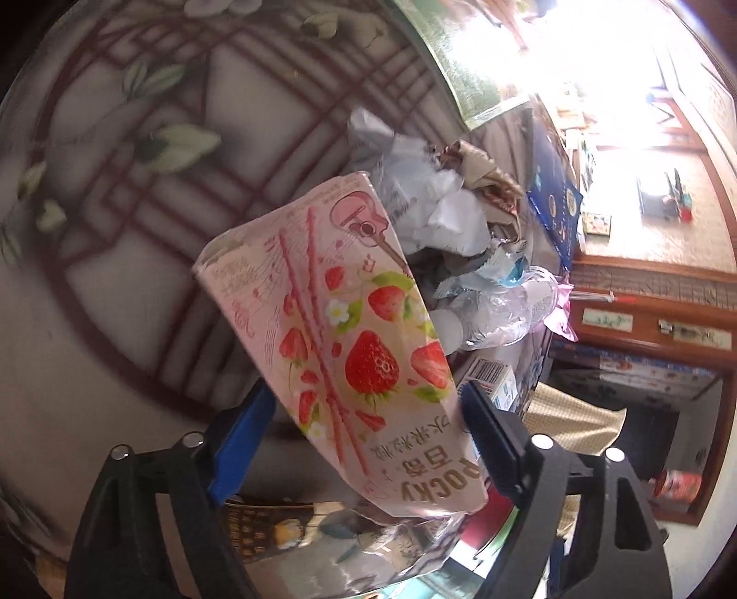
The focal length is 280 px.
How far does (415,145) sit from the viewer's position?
0.12 metres

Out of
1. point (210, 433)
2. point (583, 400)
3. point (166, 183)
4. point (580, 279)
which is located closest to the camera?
point (210, 433)

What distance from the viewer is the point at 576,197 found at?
1.453 feet

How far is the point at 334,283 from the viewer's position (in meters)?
0.10

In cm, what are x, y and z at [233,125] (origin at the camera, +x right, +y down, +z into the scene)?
(-6.8, -9.3, 10.7)

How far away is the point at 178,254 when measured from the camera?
104 millimetres

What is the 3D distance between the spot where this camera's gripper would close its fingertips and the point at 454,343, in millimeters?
79

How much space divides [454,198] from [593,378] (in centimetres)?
356.4

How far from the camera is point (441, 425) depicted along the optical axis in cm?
9.4

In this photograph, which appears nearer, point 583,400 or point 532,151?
point 532,151

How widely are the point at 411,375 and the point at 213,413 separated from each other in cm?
10.2

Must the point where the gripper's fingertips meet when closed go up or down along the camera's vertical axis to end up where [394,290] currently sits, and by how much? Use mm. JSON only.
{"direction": "up", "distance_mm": 41}

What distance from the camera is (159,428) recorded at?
0.10 metres

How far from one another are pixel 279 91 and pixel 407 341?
5.81 inches

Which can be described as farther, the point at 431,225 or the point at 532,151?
the point at 532,151

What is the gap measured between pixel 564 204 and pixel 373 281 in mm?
506

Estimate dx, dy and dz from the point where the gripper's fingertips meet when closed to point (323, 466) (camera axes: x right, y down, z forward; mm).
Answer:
(-30, 69, 36)

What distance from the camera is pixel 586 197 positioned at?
2.15 meters

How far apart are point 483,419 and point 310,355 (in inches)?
2.59

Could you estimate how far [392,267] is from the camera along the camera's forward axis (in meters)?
0.09

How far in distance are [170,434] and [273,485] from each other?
7.2cm

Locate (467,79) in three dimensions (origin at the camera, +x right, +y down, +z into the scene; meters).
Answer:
(0.098, -0.229, 0.197)

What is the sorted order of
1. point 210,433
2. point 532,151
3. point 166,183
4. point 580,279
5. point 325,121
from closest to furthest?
point 210,433 < point 166,183 < point 325,121 < point 532,151 < point 580,279

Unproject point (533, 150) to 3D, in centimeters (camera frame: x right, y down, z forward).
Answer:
(22.9, -22.3, 29.8)

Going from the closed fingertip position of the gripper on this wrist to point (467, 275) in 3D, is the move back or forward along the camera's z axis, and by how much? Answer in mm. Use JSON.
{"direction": "forward", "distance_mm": 39}

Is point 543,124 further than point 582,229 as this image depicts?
No

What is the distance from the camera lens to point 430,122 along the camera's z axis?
0.610 feet
